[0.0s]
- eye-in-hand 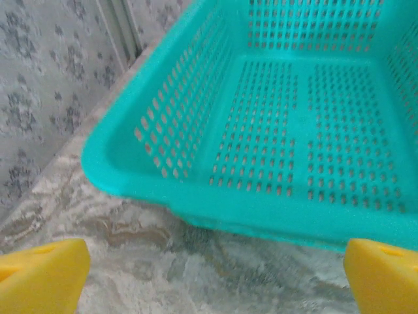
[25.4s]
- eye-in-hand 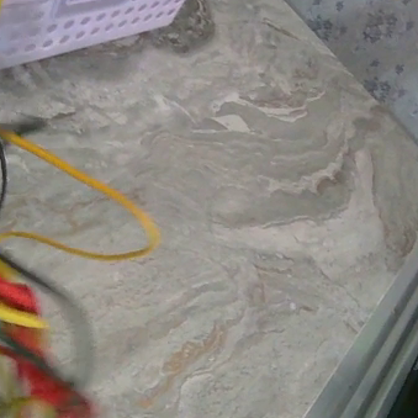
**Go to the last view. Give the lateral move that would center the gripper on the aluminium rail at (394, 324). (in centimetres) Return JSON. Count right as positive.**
{"right_cm": 14.7}

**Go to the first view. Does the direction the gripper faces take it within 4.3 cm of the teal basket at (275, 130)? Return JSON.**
{"value": false}

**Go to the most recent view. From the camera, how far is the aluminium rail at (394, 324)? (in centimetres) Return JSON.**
{"value_cm": 40.7}

